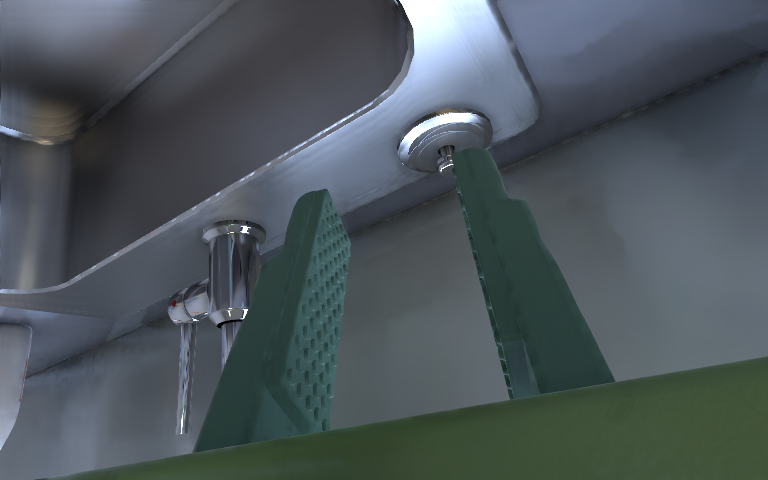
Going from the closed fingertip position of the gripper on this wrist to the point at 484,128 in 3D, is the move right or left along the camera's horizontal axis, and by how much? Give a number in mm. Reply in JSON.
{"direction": "right", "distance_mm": 64}

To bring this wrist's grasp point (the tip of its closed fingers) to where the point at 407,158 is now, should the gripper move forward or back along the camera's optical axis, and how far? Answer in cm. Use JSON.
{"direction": "forward", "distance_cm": 16.6}

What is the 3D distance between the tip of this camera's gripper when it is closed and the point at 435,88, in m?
0.140

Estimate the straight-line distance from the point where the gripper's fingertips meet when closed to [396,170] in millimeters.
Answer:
194

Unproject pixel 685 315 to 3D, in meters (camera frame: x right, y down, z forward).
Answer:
(0.186, 0.047, 0.269)

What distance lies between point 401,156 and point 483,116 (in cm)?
6.2

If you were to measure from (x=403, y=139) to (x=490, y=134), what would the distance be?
0.202ft

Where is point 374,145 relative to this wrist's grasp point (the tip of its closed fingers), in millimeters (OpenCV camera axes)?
(-11, -47, 158)

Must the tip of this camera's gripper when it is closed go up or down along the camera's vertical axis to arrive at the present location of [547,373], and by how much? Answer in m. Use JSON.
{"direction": "down", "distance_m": 0.038}

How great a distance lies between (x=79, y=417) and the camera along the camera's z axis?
2.004 feet

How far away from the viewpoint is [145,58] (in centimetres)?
41.0

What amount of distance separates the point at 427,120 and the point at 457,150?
4.0 cm

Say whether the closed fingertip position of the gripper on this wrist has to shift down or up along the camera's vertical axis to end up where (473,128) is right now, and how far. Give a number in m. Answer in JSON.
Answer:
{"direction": "up", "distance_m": 0.055}

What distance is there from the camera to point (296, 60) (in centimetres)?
31.4

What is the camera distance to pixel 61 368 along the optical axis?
26.65 inches

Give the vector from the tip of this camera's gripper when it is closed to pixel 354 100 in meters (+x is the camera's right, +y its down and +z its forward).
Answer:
(-0.023, -0.069, 0.131)

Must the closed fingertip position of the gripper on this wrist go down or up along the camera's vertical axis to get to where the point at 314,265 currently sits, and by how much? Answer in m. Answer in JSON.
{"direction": "down", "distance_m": 0.025}

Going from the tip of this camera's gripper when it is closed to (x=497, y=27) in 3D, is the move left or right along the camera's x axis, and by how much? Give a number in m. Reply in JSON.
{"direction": "right", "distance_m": 0.055}

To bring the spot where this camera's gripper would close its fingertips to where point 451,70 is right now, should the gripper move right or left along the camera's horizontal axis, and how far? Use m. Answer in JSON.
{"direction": "right", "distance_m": 0.035}

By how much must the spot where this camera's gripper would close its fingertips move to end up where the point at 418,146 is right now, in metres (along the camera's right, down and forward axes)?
(0.019, -0.045, 0.154)
